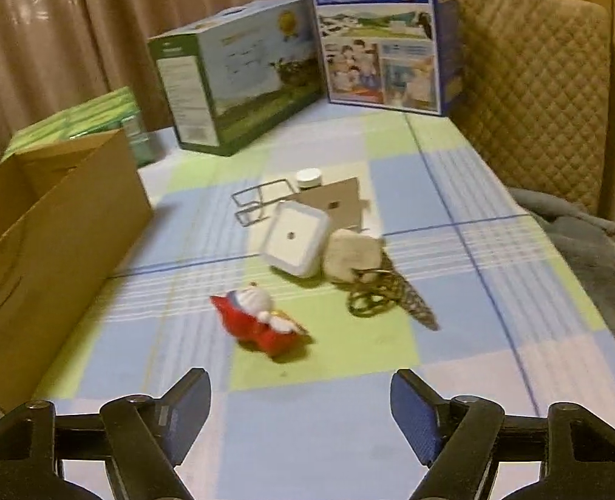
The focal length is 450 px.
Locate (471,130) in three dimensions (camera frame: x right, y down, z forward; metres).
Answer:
(0.306, -0.226, 0.795)

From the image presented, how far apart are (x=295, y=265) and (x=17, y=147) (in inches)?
23.94

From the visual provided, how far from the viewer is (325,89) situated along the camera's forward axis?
79.4 cm

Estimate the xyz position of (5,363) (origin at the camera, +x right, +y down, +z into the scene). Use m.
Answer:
(-0.265, 0.097, 0.327)

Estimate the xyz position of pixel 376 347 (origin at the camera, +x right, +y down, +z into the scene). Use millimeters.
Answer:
(55, 76, 351)

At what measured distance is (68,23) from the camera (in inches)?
55.02

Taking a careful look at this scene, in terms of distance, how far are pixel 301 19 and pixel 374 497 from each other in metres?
0.74

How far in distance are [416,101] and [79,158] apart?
515mm

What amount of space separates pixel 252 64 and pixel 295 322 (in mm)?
467

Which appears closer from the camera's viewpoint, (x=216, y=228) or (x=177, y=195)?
(x=216, y=228)

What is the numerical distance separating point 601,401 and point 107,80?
175.1cm

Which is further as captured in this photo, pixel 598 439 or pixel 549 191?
pixel 549 191

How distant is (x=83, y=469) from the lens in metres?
0.26

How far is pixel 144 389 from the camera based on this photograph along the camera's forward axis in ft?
1.15

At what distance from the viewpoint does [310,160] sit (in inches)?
24.87

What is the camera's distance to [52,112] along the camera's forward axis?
1580mm

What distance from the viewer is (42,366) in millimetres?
373

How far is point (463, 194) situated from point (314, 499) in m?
0.38

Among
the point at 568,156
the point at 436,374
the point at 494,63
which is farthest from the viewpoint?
the point at 568,156

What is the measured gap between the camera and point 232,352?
373 mm

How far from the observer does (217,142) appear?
2.242 feet

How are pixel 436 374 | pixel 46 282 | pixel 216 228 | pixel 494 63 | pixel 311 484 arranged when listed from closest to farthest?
1. pixel 311 484
2. pixel 436 374
3. pixel 46 282
4. pixel 216 228
5. pixel 494 63

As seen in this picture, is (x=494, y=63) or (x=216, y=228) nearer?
(x=216, y=228)
